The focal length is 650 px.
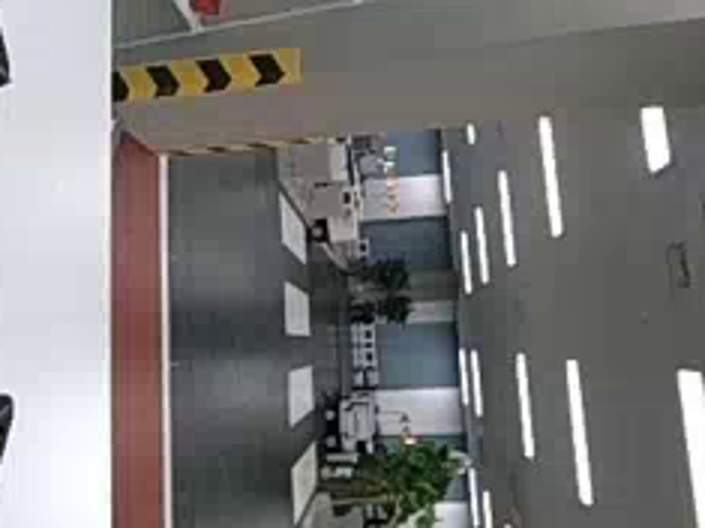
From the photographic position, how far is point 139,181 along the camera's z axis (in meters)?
2.860

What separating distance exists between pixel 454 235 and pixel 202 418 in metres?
9.775

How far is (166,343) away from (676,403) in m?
3.109

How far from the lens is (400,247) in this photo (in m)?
12.994

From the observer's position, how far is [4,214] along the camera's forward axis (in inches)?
15.84

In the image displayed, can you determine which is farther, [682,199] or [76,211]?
[682,199]

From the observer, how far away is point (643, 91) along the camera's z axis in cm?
268.3

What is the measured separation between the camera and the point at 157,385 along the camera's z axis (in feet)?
9.795

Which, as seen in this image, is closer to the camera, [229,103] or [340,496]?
[229,103]

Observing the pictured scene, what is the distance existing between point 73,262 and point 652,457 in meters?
4.991

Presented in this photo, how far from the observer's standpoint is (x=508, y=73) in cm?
239.1

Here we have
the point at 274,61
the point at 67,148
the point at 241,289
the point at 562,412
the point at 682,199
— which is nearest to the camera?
the point at 67,148

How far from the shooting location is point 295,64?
7.284ft

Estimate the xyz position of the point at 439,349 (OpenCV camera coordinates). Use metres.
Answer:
(1.575, 1.597, 12.676)

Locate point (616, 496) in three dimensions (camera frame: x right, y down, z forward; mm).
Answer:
(2059, 1839, 5546)

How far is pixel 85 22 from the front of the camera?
52.8cm

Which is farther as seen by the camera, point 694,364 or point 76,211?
point 694,364

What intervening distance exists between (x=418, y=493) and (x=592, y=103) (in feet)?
23.867

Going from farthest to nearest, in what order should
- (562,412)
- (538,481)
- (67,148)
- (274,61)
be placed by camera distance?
(538,481)
(562,412)
(274,61)
(67,148)

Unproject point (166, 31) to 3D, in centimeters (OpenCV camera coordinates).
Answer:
(-66.1, -82.6, 221.1)

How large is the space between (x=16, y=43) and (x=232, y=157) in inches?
180.55

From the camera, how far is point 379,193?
42.425ft

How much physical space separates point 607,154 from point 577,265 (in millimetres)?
1324
